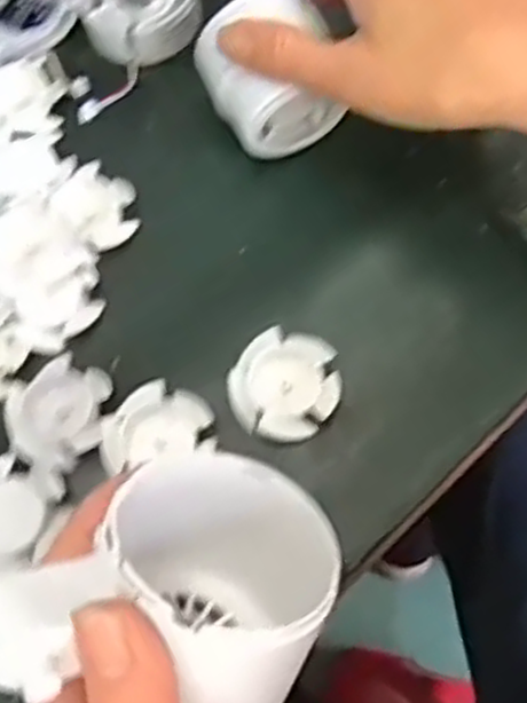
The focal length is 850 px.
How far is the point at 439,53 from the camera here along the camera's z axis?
0.291 metres

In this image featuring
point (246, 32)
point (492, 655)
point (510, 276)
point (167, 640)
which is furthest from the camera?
point (492, 655)

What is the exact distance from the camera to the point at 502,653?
0.522 metres

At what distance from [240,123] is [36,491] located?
16.7 cm

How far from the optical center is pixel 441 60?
11.46 inches

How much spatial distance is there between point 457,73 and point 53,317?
7.13 inches

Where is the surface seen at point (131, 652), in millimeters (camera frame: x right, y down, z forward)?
(-28, 63, 187)

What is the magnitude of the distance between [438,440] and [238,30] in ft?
0.576

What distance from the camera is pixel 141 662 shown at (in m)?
0.188

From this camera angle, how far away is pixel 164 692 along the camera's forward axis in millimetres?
194

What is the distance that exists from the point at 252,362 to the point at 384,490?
0.070m

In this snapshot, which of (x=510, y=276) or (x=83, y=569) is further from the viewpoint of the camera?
(x=510, y=276)

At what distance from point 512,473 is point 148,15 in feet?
1.157

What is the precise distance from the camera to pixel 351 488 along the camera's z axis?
0.334 meters

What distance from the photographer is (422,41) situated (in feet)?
0.964

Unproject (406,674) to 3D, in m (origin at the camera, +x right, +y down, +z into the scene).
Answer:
(0.144, 0.326, 0.903)

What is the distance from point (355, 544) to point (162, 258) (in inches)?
5.68

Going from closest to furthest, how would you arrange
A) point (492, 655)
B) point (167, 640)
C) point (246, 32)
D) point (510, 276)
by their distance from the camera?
point (167, 640)
point (246, 32)
point (510, 276)
point (492, 655)

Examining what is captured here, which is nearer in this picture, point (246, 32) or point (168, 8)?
point (246, 32)

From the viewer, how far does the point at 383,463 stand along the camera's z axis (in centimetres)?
33.6

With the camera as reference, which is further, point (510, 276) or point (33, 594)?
point (510, 276)

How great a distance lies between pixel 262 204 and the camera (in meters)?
0.385

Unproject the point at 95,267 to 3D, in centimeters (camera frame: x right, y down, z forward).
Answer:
(-7.0, -3.5, 35.4)
